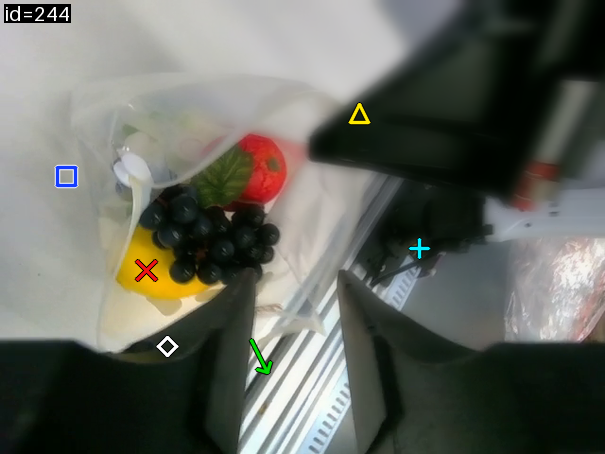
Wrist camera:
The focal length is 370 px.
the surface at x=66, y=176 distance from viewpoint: 0.333m
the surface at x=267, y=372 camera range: 0.434m
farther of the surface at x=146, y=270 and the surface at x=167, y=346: the surface at x=146, y=270
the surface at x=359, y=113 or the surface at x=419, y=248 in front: the surface at x=359, y=113
